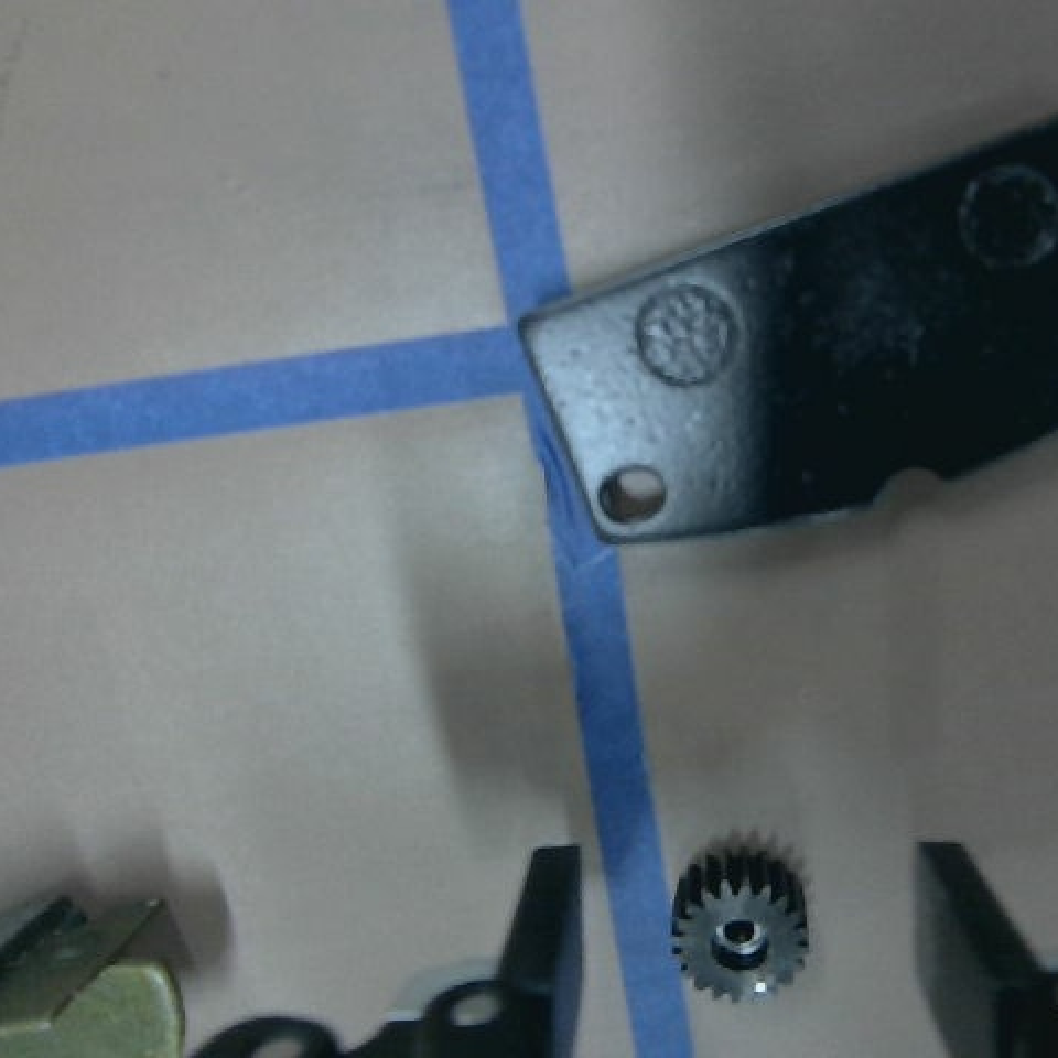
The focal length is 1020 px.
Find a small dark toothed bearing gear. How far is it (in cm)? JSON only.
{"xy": [737, 909], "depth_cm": 16.1}
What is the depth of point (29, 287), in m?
0.153
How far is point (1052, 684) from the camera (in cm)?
15.9
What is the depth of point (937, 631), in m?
0.158
